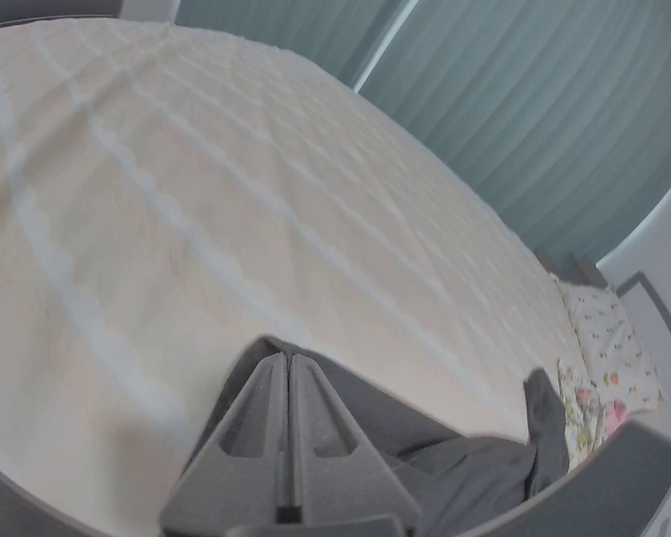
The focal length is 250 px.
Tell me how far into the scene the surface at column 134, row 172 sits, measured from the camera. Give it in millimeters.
The camera is 125 millimeters from the surface at column 134, row 172.
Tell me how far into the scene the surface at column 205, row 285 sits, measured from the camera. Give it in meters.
The camera is 0.12 meters from the surface at column 205, row 285.
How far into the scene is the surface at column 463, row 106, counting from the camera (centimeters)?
Somewhere near 104 centimeters.
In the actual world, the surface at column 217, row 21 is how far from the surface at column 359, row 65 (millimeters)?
1069 millimeters
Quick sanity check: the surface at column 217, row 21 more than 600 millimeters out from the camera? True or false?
True
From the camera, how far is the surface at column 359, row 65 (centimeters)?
About 104 centimeters.
